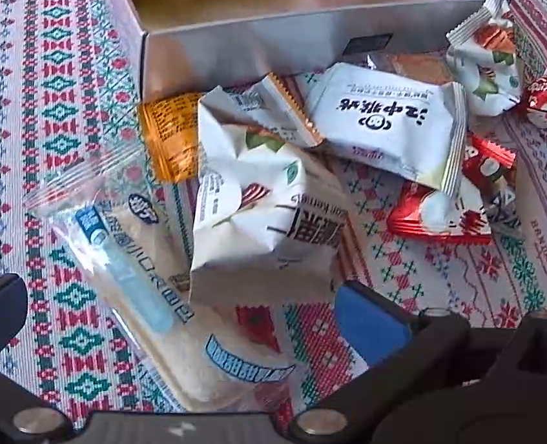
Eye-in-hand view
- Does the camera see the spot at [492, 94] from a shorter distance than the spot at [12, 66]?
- No.
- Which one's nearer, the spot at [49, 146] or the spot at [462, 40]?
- The spot at [49, 146].
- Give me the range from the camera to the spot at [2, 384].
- 6.4 centimeters.
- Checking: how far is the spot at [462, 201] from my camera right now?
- 20.3 centimeters.
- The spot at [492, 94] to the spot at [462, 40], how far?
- 4.5 centimeters.
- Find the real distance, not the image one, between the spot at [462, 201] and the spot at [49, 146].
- 18.5 centimeters.
